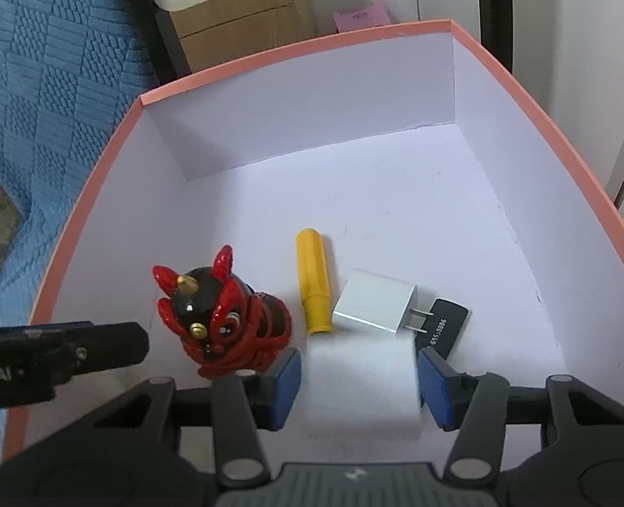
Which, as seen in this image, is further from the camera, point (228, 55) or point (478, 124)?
point (228, 55)

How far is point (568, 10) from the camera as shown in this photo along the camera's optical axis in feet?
0.83

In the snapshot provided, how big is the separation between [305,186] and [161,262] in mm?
148

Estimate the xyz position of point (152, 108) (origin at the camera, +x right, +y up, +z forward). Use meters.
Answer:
(-0.156, 0.138, 0.332)

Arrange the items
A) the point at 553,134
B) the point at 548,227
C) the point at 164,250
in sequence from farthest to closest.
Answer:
the point at 164,250, the point at 548,227, the point at 553,134

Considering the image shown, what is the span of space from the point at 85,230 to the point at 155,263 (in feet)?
0.30

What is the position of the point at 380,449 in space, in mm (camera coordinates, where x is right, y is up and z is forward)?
(36, -111, 197)

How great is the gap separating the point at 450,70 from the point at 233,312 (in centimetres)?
28.3

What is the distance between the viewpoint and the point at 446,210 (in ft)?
0.97

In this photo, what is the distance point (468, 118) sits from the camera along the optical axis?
1.023ft

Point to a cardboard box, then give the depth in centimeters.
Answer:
(242,9), 67.2 centimeters

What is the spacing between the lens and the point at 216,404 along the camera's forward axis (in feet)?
0.26

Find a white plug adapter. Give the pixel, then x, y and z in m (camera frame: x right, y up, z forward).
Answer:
(375, 301), at (0.038, -0.029, 0.230)

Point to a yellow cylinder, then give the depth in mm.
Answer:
(314,281), 263 mm

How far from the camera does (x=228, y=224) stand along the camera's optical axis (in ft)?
1.15

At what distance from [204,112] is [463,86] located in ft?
0.79

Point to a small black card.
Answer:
(443, 325)

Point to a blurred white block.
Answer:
(362, 386)

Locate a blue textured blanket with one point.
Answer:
(37, 71)

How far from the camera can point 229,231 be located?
1.130ft

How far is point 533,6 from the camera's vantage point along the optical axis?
1.051 feet

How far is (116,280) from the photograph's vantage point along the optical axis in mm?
263

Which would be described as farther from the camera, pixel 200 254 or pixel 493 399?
pixel 200 254
